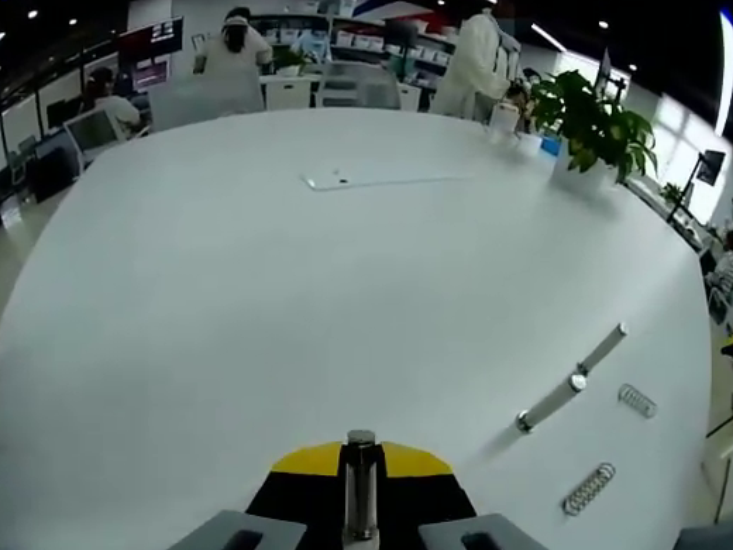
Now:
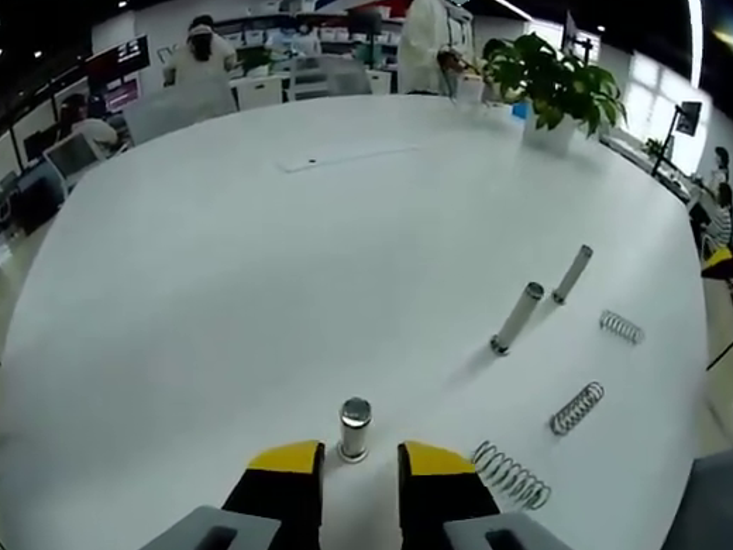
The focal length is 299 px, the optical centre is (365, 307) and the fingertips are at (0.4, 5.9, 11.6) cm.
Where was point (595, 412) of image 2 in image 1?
[605, 492]
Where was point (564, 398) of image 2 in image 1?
[577, 478]
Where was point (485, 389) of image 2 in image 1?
[507, 469]
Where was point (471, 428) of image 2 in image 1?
[489, 506]
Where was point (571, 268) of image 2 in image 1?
[602, 344]
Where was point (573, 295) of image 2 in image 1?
[597, 367]
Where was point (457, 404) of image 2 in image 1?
[478, 481]
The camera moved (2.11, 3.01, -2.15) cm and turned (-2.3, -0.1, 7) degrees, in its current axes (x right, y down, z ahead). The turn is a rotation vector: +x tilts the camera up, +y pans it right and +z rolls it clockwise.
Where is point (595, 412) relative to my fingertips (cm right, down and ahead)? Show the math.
Same point in image 1: (605, 492)
Lens distortion: too large to triangulate
Estimated depth ≈ 15.7 cm
Right of the camera ≈ 16.5 cm
Down from the camera ≈ 7.5 cm
From the fingertips = (right, down, depth) - fingertips = (16.5, 7.5, 15.7) - (0.4, 5.9, 11.6) = (16.1, 1.6, 4.1) cm
Between the fingers? no
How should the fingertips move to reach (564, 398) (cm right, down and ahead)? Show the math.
Same point in image 1: (577, 478)
Lens distortion: too large to triangulate
Estimated depth ≈ 16.7 cm
Right of the camera ≈ 13.8 cm
Down from the camera ≈ 6.3 cm
From the fingertips = (right, down, depth) - fingertips = (13.8, 6.3, 16.7) - (0.4, 5.9, 11.6) = (13.4, 0.4, 5.1) cm
Between the fingers? no
